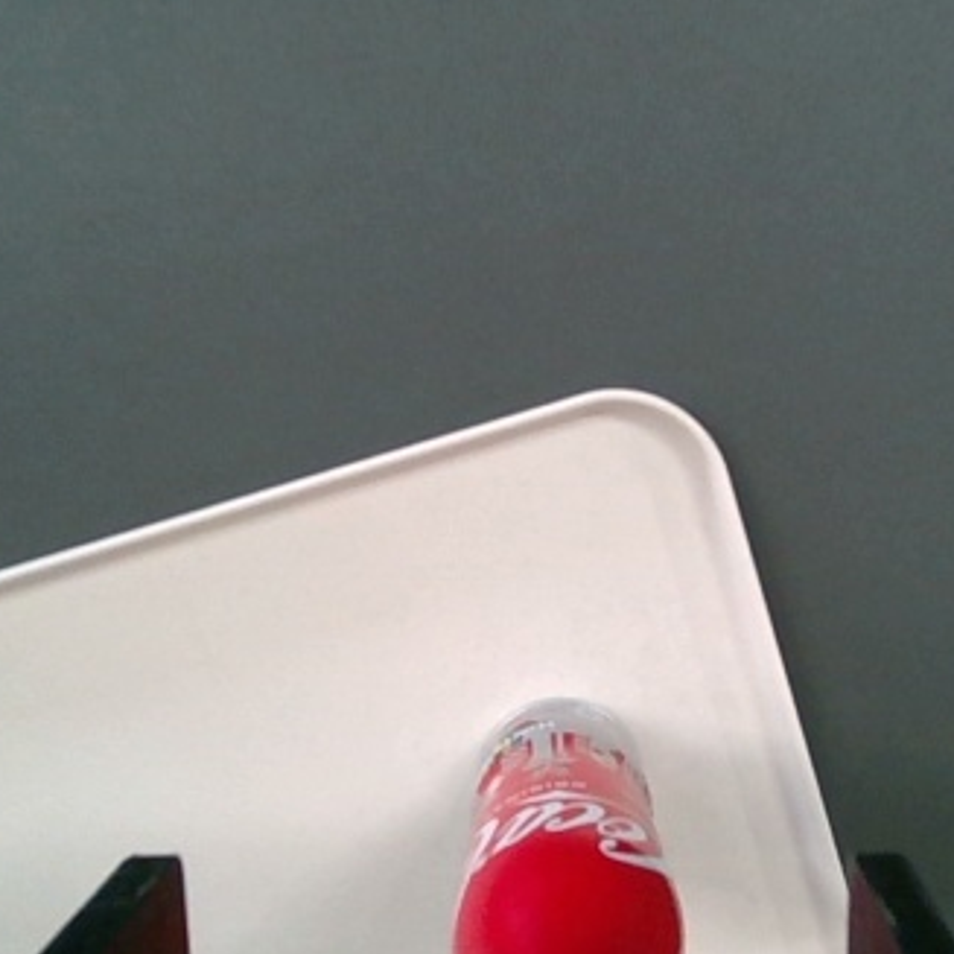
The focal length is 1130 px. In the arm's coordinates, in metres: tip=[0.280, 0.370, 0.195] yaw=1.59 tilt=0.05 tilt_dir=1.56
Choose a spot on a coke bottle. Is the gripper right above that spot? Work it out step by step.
Coke bottle: pixel (570, 891)
Spot straight below the gripper: (513, 583)
Offset right in the picture ≈ 0.009 m
Offset up in the picture ≈ -0.027 m
Picture right, in the arm's axes = (cos(yaw), sin(yaw)) = (cos(1.59), sin(1.59)) = (-0.019, 1.000)
Picture up, in the arm's axes = (-sin(yaw), cos(yaw)) = (-1.000, -0.019)
Move = offset right · picture right + offset up · picture up = 0.009 · (-0.019, 1.000) + (-0.027) · (-1.000, -0.019) = (0.027, 0.010) m
Target = tip + move = (0.280, 0.370) + (0.027, 0.010) = (0.307, 0.380) m
Length of the move = √(0.027² + 0.010²) = 0.029 m
Lined up (within 0.02 m)? 0.029 ≥ 0.02, so no
